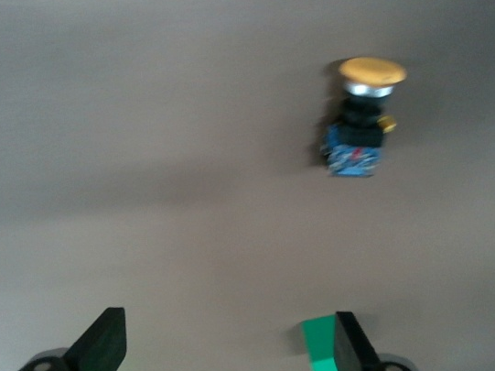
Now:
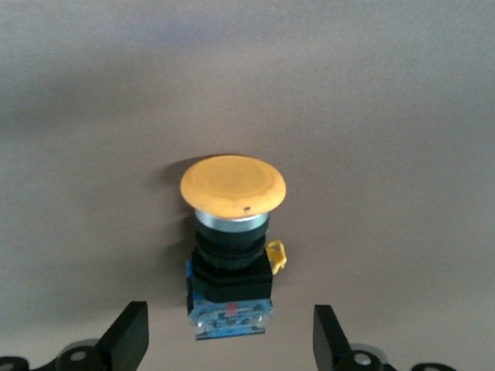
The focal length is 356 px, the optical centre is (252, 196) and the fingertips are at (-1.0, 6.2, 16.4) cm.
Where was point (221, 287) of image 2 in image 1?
[355, 135]
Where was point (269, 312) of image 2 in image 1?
[378, 160]
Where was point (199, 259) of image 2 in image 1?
[343, 120]
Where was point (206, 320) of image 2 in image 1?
[340, 160]
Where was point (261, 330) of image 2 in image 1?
[370, 173]
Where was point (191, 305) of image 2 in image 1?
[331, 151]
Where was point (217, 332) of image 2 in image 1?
[344, 171]
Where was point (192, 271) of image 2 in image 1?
[336, 127]
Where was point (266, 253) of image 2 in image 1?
[378, 123]
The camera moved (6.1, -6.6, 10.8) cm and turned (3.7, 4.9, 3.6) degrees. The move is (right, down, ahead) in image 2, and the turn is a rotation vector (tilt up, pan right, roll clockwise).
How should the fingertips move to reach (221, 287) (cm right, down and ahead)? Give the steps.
In image 1: (355, 135)
Lens distortion: small
Without the rotation = (355, 135) rotated by (-3.7, -4.9, -3.6) degrees = (319, 154)
Disparity in y = 154 - 287 = -133 px
Pixels from centre = 154 - 196 = -42 px
Depth = (focal length * move down - pixels from centre * move ahead) / disparity = (356 * (-6.6) - (-42) * 10.8) / (-133) = (-2349.6 - (-453.6)) / (-133) = -1896 / (-133) = 14.3 cm
Right of the camera = (x - centre x) * depth / focal length = (221 - 252) * 14.3 / 356 = -1.2 cm
Down from the camera = (y - centre y) * depth / focal length = (287 - 196) * 14.3 / 356 = 3.7 cm
From the fingertips = (right, down, depth) - fingertips = (-1.2, 3.7, 14.3) - (-1.0, 6.2, 16.4) = (-0.2, -2.5, -2.1) cm
Is that point where the fingertips would close? no
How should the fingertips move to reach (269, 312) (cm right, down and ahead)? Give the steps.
In image 1: (378, 160)
Lens distortion: small
Without the rotation = (378, 160) rotated by (-3.7, -4.9, -3.6) degrees = (342, 177)
Disparity in y = 177 - 312 = -135 px
Pixels from centre = 177 - 196 = -19 px
Depth = (focal length * move down - pixels from centre * move ahead) / disparity = (356 * (-6.6) - (-19) * 10.8) / (-135) = (-2349.6 - (-205.2)) / (-135) = -2144.4 / (-135) = 15.9 cm
Right of the camera = (x - centre x) * depth / focal length = (269 - 252) * 15.9 / 356 = 0.8 cm
Down from the camera = (y - centre y) * depth / focal length = (312 - 196) * 15.9 / 356 = 5.2 cm
From the fingertips = (right, down, depth) - fingertips = (0.8, 5.2, 15.9) - (-1.0, 6.2, 16.4) = (1.8, -1.0, -0.5) cm
Is that point where the fingertips would close? maybe
